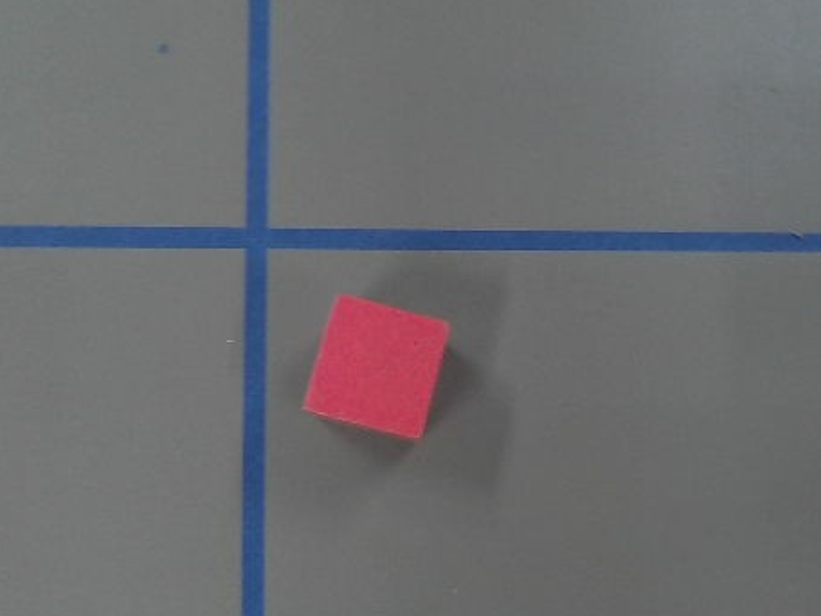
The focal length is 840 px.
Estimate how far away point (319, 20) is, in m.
0.407
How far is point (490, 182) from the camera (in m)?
0.411
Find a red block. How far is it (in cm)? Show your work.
Location: (382, 352)
Endpoints: (361, 426), (392, 306)
Size in pixels = √((392 − 361)² + (426 − 306)²) = 124 px
True size ≈ 5.2 cm
Depth = focal length × true size / size in pixels = 840 × 5.2 / 124 = 35.2 cm
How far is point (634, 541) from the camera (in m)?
0.406
